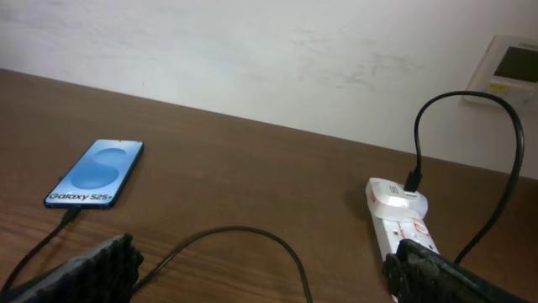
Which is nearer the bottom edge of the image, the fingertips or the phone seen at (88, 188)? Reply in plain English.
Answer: The fingertips are nearer the bottom of the image than the phone seen at (88, 188).
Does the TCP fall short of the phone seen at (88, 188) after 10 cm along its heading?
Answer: Yes.
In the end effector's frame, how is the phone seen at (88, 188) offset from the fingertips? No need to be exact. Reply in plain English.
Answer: Move 22 cm left, 11 cm down and 21 cm forward.
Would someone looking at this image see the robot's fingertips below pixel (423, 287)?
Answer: No.
